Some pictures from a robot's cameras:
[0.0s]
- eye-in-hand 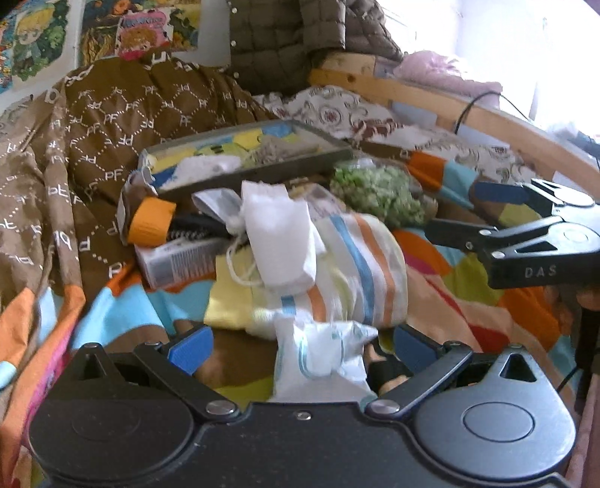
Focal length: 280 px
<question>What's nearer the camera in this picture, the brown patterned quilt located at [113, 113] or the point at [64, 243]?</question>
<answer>the point at [64, 243]</answer>
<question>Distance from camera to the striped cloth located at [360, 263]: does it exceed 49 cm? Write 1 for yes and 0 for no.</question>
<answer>0</answer>
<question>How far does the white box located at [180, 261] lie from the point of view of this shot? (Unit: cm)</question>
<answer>26.2 cm</answer>
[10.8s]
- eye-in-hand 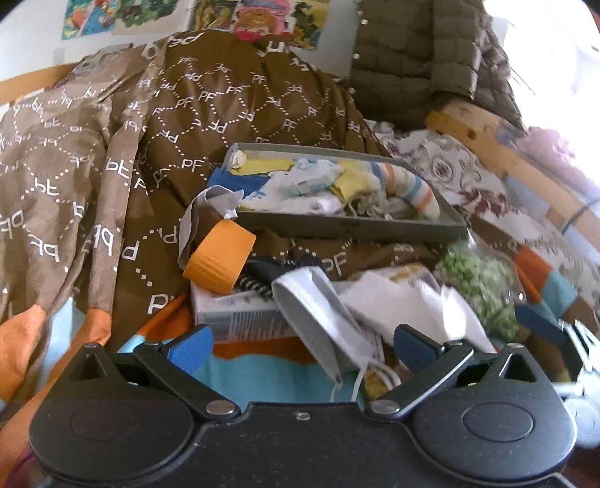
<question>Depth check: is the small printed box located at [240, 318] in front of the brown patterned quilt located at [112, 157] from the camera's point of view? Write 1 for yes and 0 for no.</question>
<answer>1</answer>
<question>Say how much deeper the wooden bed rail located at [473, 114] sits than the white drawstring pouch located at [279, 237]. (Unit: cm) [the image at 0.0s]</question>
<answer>24.3 cm</answer>
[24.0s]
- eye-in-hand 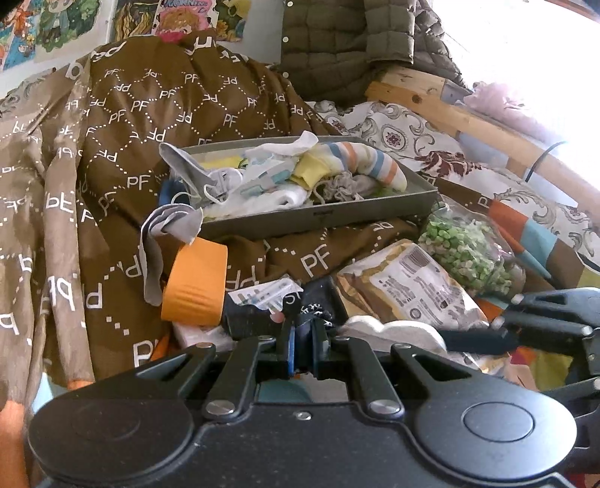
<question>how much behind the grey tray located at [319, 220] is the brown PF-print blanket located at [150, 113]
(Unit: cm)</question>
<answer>8.2 cm</answer>
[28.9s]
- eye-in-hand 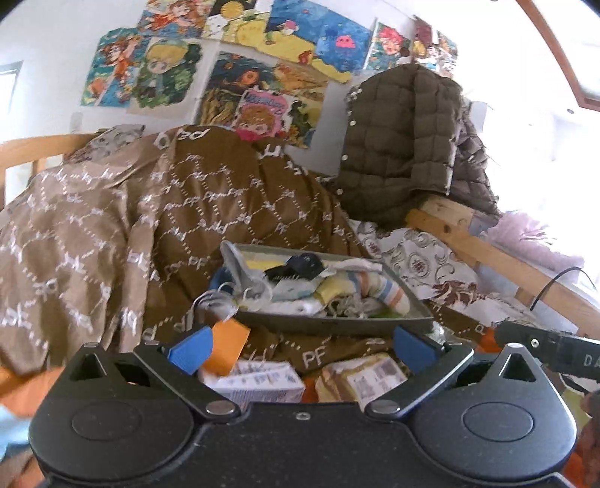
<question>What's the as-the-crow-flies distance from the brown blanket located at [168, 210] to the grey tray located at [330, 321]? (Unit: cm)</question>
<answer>36.7 cm</answer>
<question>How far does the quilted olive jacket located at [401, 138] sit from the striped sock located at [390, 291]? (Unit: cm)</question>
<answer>64.0 cm</answer>
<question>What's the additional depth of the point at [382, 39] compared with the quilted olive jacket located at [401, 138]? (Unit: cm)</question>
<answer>20.2 cm</answer>
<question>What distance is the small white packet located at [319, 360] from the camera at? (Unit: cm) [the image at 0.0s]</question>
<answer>15.7 cm</answer>
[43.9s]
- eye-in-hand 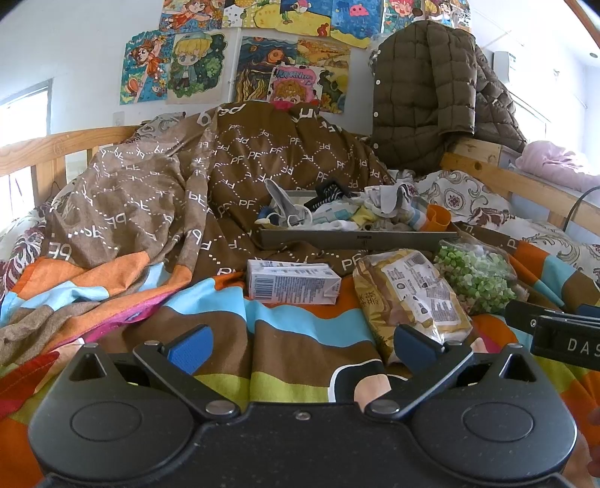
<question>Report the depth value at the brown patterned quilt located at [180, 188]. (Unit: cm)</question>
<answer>45.8 cm</answer>
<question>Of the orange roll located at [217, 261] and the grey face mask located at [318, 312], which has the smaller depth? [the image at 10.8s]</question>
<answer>the grey face mask</answer>
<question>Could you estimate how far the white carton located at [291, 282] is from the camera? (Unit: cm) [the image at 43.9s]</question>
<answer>32.9 cm</answer>
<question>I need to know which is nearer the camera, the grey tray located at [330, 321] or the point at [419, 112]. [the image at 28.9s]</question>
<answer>the grey tray located at [330, 321]</answer>
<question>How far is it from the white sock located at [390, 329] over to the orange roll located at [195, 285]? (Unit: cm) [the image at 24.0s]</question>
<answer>12.5 cm</answer>
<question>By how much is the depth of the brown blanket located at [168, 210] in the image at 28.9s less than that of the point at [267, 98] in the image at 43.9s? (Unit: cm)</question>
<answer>62.1 cm</answer>
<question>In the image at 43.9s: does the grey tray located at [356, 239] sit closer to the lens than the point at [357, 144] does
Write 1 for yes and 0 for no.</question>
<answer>1</answer>
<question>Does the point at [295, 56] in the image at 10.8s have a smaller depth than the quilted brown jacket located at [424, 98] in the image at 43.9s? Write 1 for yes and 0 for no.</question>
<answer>1</answer>
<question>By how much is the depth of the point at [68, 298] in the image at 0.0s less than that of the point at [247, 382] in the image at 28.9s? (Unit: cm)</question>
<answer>8.3 cm</answer>
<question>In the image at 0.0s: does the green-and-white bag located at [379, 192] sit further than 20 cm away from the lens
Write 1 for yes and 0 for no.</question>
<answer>1</answer>
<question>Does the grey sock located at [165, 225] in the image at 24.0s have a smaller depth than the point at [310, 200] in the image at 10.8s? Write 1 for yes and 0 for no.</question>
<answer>1</answer>
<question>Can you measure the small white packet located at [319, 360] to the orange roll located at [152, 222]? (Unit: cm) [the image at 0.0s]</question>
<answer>21.2 cm</answer>
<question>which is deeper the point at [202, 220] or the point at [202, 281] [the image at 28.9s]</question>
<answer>the point at [202, 220]</answer>
